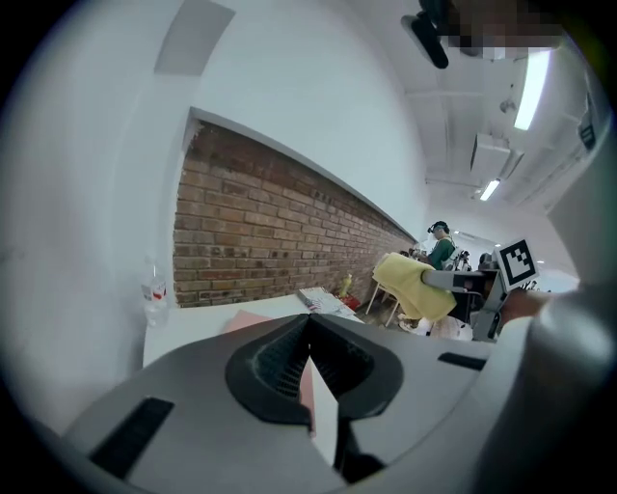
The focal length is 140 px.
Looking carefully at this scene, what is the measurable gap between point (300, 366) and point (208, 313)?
498 mm

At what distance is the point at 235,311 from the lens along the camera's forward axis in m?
0.49

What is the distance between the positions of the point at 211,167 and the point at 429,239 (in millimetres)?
5940

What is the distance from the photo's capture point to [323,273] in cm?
119.9

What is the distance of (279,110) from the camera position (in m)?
0.45

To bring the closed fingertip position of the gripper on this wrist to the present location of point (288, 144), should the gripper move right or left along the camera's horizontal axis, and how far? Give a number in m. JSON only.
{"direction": "left", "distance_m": 0.081}

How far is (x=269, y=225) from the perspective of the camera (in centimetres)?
75.8

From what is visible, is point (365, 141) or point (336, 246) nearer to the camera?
point (365, 141)

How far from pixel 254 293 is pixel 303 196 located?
651mm

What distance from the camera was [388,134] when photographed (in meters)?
1.05

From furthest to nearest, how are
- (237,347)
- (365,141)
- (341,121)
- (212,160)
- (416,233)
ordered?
(416,233) > (365,141) > (341,121) > (212,160) > (237,347)

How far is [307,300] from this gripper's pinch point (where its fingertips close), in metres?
0.59

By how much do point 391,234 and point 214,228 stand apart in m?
2.42

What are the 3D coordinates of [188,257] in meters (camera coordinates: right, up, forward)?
(-0.513, -0.055, 0.532)

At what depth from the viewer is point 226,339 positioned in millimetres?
68

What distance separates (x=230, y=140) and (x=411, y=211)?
9.028 ft

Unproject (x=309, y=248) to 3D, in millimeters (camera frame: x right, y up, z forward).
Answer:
(24, -27, 1010)

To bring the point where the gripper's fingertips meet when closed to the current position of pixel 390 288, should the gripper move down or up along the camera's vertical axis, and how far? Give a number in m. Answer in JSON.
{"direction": "down", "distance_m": 0.031}

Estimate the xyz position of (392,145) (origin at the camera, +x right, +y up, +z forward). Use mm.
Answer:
(857, 988, 1154)

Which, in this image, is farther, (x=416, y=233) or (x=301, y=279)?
(x=416, y=233)

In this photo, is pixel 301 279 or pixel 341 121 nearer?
pixel 341 121

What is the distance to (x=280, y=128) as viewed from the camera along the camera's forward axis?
1.592ft

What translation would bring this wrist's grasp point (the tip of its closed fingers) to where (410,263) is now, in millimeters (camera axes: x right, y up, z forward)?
(178, 19, 118)

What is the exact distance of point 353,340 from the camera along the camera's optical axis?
0.07 m

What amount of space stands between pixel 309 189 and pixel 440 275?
31.71 inches

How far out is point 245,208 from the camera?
649mm

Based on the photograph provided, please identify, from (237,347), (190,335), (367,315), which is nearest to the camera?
(237,347)
